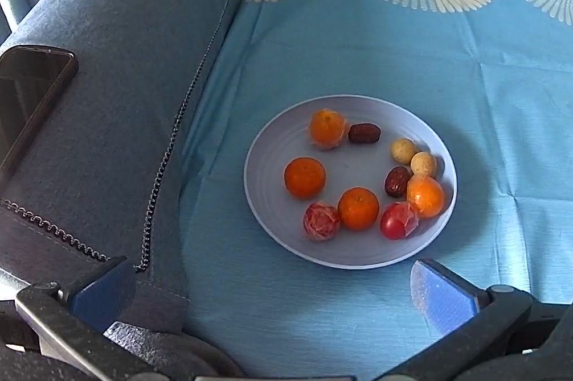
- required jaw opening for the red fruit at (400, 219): 0.034 m
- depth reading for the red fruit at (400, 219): 0.344 m
